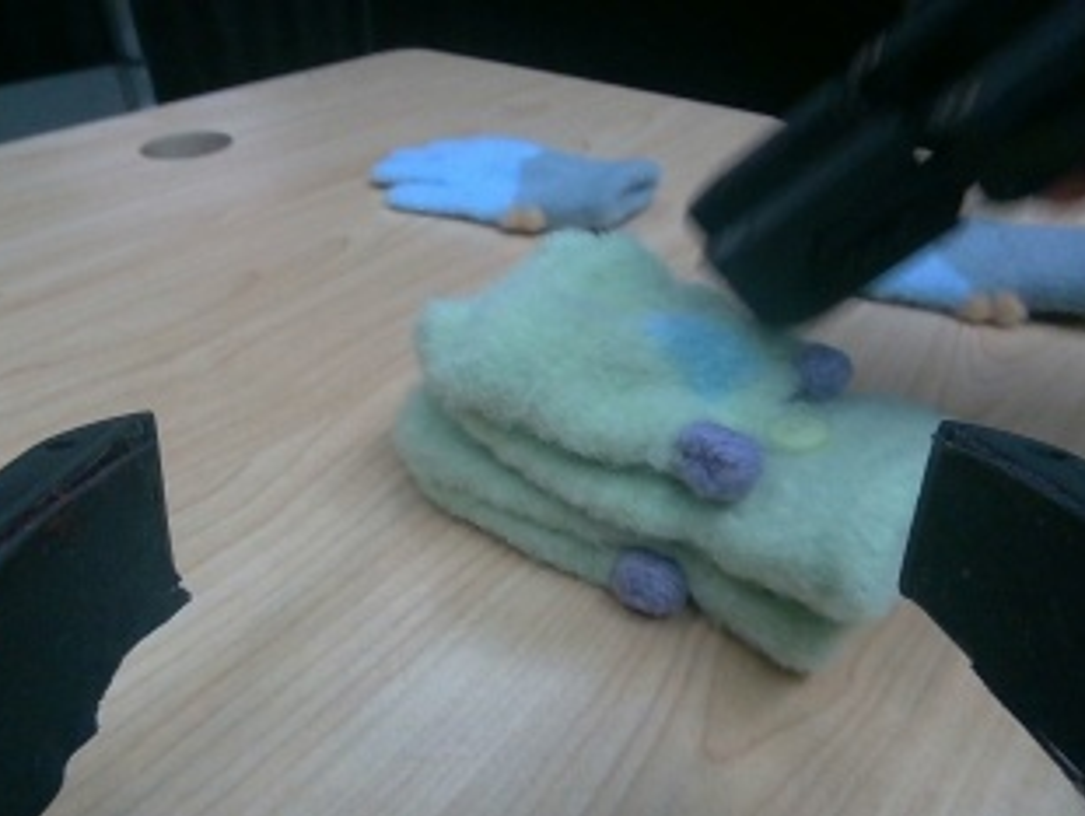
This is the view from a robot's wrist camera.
For the small purple tuft at (649,583), the width is 1.5 centimetres.
